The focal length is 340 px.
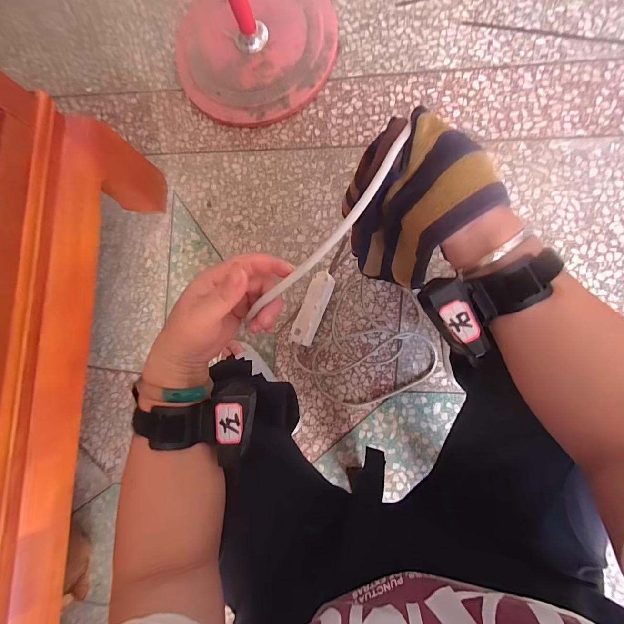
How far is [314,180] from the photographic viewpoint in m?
0.812

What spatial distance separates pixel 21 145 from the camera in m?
0.509

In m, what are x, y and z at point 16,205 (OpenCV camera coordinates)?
(-0.442, -0.160, 0.506)

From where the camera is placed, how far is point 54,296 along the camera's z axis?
0.561m

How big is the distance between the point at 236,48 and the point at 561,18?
0.736 m

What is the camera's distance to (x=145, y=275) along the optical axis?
0.867 metres

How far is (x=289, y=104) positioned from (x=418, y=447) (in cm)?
85.1

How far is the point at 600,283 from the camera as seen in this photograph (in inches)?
27.12

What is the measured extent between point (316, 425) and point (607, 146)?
85.9 centimetres

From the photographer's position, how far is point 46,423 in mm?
555

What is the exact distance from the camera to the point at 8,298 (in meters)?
0.498

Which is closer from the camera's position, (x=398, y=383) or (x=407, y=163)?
(x=407, y=163)

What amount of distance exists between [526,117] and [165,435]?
3.029 ft

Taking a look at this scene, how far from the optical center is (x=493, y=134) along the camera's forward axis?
75.4 centimetres

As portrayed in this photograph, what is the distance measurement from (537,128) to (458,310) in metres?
0.721

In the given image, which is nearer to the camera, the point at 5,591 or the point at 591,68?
the point at 5,591

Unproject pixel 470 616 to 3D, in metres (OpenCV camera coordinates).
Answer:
(0.109, 0.210, 0.234)

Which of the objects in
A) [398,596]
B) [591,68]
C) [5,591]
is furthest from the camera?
[591,68]

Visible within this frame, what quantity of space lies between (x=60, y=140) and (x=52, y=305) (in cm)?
27.5

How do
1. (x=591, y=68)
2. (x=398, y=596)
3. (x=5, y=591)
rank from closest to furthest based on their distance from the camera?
1. (x=398, y=596)
2. (x=5, y=591)
3. (x=591, y=68)

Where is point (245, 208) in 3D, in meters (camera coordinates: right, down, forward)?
(-0.166, -0.258, 0.840)

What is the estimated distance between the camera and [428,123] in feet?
0.906

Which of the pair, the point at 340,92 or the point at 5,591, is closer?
the point at 5,591
